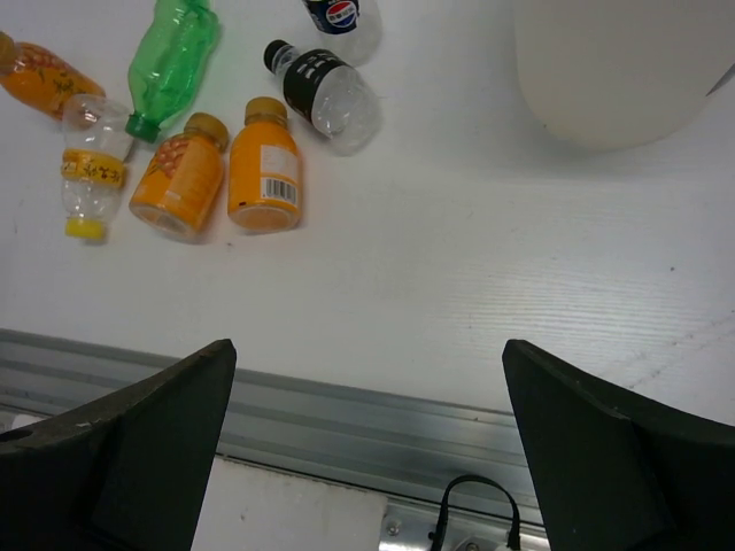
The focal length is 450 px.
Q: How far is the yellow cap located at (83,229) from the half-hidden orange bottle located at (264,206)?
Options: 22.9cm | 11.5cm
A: 22.9cm
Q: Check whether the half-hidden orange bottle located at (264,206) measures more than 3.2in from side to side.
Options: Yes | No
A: No
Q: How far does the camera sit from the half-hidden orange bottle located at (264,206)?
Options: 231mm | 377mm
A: 377mm
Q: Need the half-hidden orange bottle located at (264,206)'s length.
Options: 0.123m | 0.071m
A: 0.123m
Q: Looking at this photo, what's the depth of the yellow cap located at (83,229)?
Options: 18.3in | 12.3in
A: 18.3in
